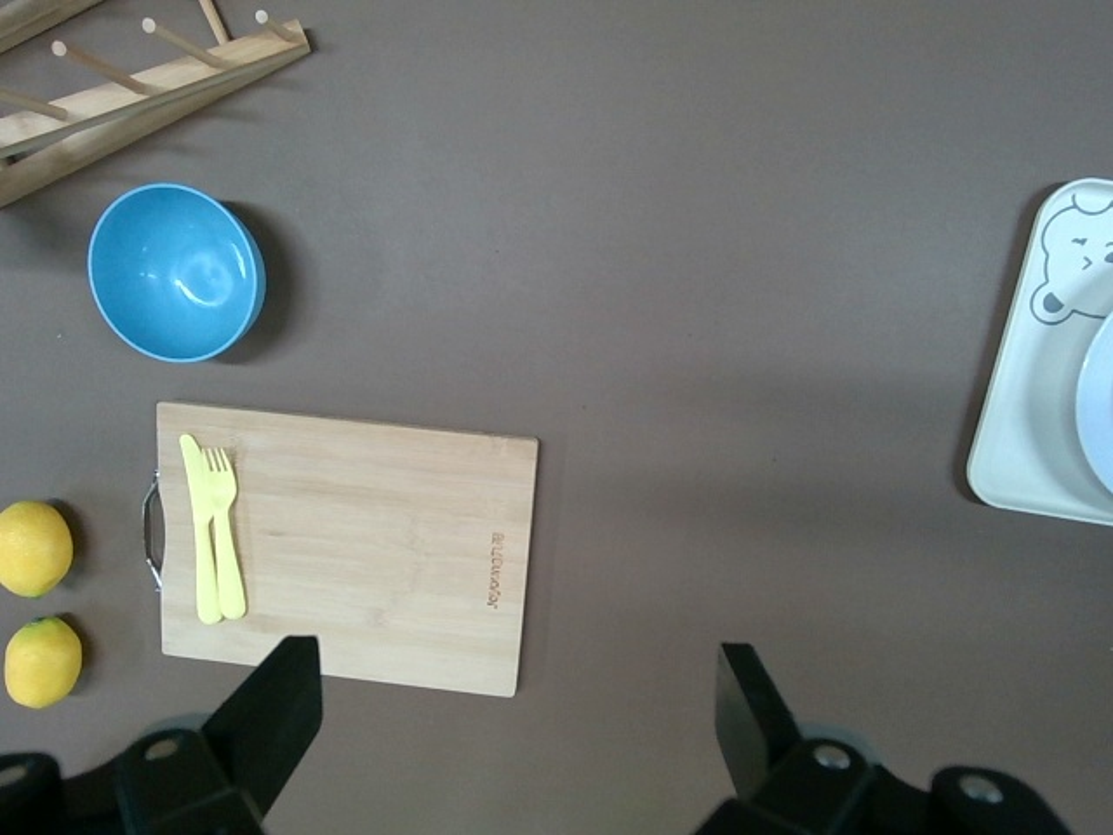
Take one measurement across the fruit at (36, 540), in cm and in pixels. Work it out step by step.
Real size ≈ 8.0 cm
Edge pixels: (36, 501), (36, 595)
Size in pixels = 595 - 501 = 94 px
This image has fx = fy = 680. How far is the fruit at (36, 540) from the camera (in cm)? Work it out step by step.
Distance from the camera = focal length * real size / size in pixels = 680 * 8.0 / 94 = 57.9 cm
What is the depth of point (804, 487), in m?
0.57
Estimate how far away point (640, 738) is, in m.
0.62
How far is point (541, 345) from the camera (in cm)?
56.3
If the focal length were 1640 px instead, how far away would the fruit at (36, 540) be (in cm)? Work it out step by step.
Distance from the camera = focal length * real size / size in pixels = 1640 * 8.0 / 94 = 139.6 cm
